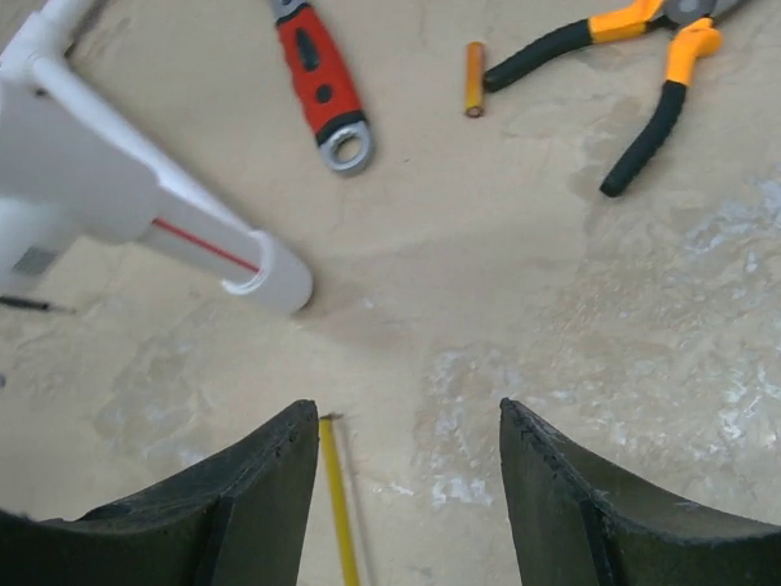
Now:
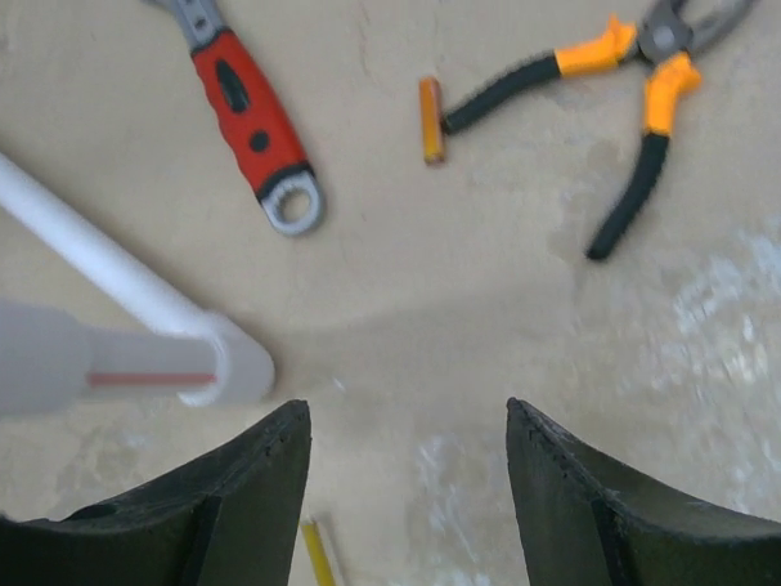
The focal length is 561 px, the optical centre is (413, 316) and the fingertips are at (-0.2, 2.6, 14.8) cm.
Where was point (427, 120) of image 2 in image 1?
[471, 78]
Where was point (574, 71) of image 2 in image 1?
[606, 38]
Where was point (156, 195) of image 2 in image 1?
[232, 140]
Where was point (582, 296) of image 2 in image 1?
[596, 231]
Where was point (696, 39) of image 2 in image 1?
[719, 5]
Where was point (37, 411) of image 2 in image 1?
[116, 233]
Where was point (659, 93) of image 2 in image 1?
[680, 50]
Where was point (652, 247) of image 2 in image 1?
[665, 189]
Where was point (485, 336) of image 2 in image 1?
[504, 264]
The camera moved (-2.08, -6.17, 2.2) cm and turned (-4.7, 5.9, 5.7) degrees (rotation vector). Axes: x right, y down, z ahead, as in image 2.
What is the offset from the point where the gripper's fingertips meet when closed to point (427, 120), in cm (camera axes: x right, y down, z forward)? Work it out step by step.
Match in image 1: (471, 78)
Lens distortion: small
Without the rotation = (471, 78) rotated by (4.7, -5.9, -5.7) degrees = (387, 21)
Parallax in y = 21 − 120 = -99 px
Pixels from centre = 21 − 316 = -295 px
Depth = (focal length × move down − pixels from centre × move ahead) ÷ parallax = (561 × (-6.17) − (-295) × 2.2) ÷ (-99) = (-3461.37 − (-649)) ÷ (-99) = -2812.37 ÷ (-99) = 28.4 cm
Right of the camera = (x − centre x) × depth ÷ focal length = (427 − 413) × 28.4 ÷ 561 = 0.7 cm
Down from the camera = (y − centre y) × depth ÷ focal length = (120 − 316) × 28.4 ÷ 561 = -9.9 cm
From the fingertips = (right, down, depth) − fingertips = (0.7, -9.9, 28.4) − (-0.2, 2.6, 14.8) = (0.9, -12.5, 13.6) cm
Between the fingers? no
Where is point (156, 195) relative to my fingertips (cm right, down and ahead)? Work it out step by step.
Match in image 1: (232, 140)
Lens distortion: small
Without the rotation = (232, 140) rotated by (4.7, -5.9, -5.7) degrees = (139, 103)
Parallax in y = 103 − 195 = -92 px
Pixels from centre = 103 − 316 = -213 px
Depth = (focal length × move down − pixels from centre × move ahead) ÷ parallax = (561 × (-6.17) − (-213) × 2.2) ÷ (-92) = (-3461.37 − (-468.6)) ÷ (-92) = -2992.77 ÷ (-92) = 32.5 cm
Right of the camera = (x − centre x) × depth ÷ focal length = (156 − 413) × 32.5 ÷ 561 = -14.9 cm
Down from the camera = (y − centre y) × depth ÷ focal length = (195 − 316) × 32.5 ÷ 561 = -7.0 cm
From the fingertips = (right, down, depth) − fingertips = (-14.9, -7.0, 32.5) − (-0.2, 2.6, 14.8) = (-14.7, -9.6, 17.7) cm
Between the fingers? no
